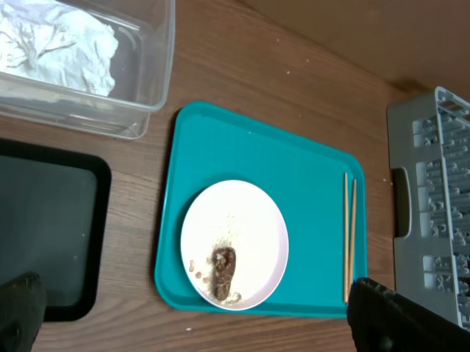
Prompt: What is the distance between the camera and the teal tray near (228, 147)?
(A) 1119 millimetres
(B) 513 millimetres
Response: B

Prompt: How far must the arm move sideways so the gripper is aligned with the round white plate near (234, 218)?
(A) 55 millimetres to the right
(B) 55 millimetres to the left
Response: A

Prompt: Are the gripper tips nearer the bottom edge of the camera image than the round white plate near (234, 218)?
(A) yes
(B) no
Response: A

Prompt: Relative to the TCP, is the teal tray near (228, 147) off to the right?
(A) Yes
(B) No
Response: A

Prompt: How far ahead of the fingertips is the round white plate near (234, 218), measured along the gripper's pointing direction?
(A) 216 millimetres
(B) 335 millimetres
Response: B

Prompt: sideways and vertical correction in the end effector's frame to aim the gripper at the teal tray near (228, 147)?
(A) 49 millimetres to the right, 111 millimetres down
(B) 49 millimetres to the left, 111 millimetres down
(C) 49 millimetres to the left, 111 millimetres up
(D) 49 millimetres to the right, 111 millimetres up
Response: A

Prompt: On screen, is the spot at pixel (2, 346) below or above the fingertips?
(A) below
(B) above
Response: A

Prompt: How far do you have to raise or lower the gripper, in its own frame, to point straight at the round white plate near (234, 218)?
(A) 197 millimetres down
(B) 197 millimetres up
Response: A

